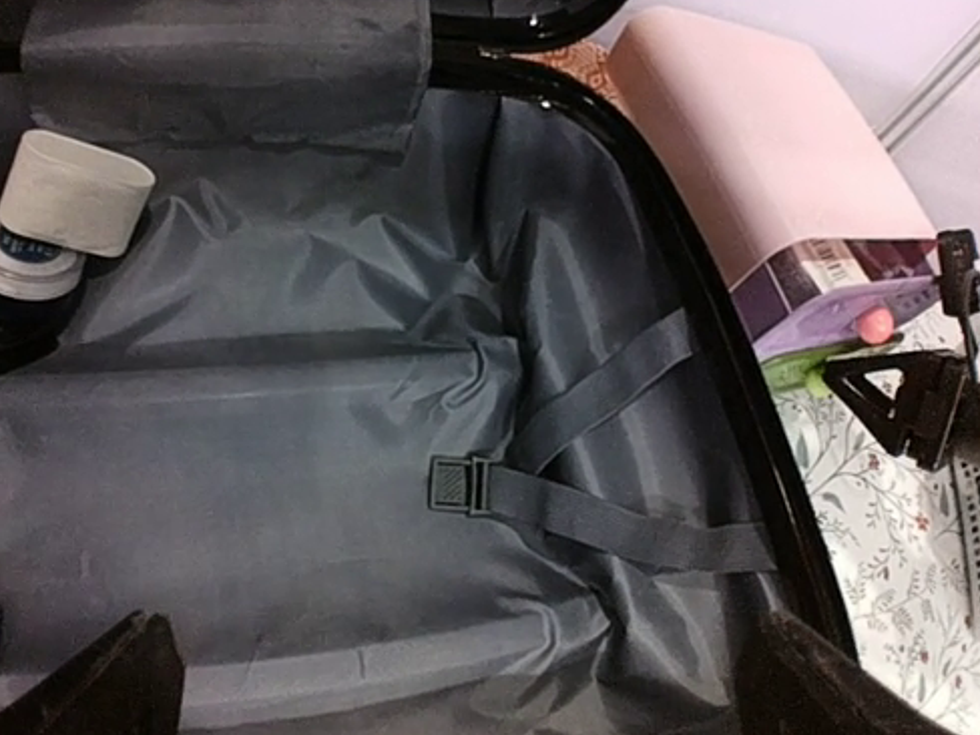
- If arms enter from the left and right edges of the photo and the nearer arm always does the grasp, should the right arm take the white roll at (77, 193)?
- no
- Counting the white roll and the luggage, how many lie further right in the image than the luggage: none or one?
- none
- Reading the photo as a north-up map, which of the white roll or the luggage would you reach first when walking in from its northern edge?
- the white roll
